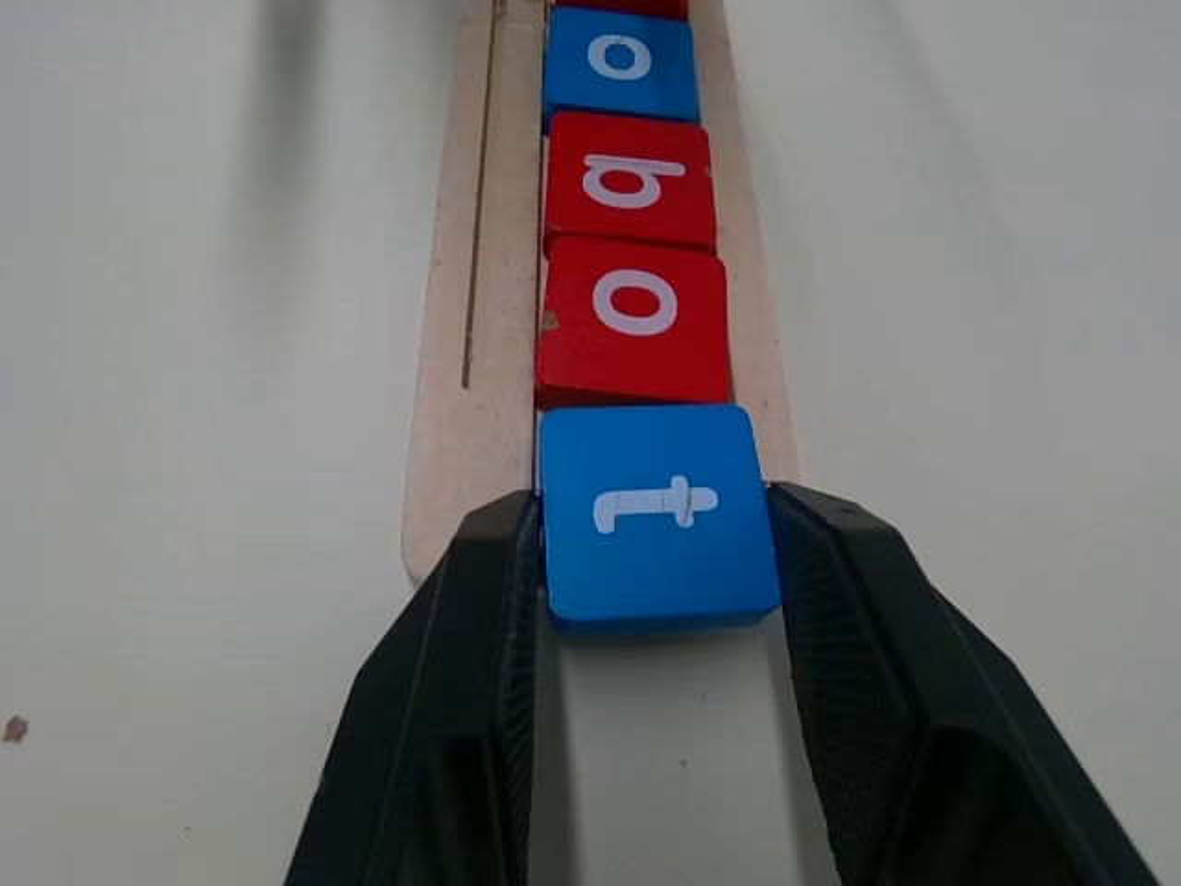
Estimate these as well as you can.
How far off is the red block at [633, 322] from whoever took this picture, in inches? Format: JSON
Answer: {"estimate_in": 4.8}
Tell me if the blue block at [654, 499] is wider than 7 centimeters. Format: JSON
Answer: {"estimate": false}
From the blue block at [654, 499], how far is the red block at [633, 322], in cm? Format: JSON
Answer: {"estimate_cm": 3.8}
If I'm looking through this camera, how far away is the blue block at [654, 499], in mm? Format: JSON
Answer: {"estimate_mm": 96}
